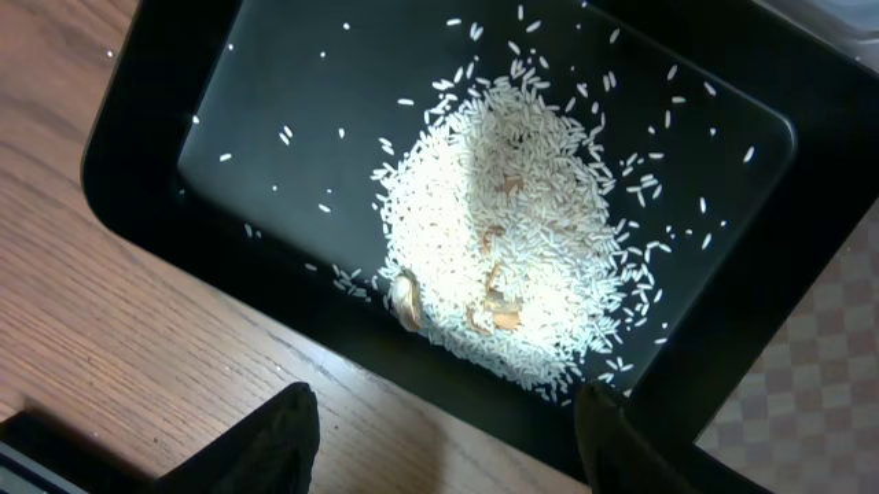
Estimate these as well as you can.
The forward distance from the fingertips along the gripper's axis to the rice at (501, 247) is 11.2 cm.
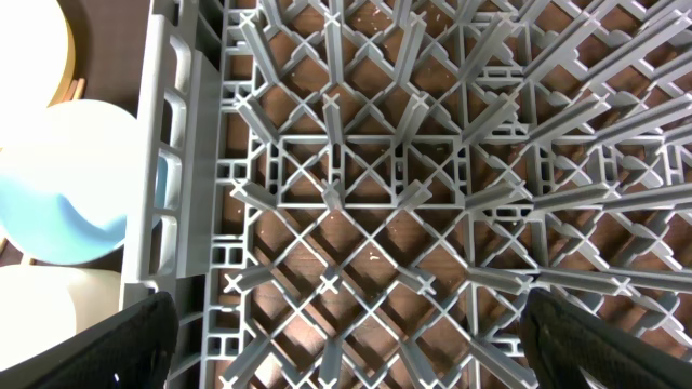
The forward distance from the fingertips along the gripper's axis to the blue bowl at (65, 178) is 19.1 cm.
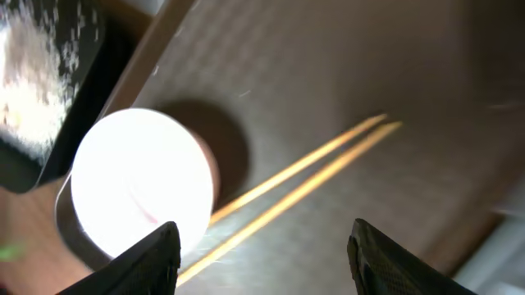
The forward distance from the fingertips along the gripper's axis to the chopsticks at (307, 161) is 12.9 cm.
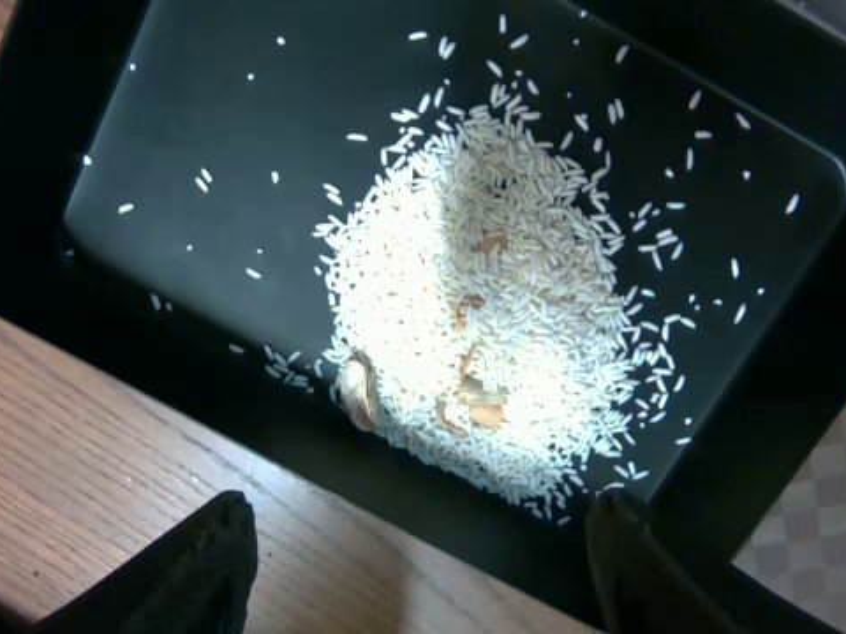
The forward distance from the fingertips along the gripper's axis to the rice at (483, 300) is 11.7 cm.
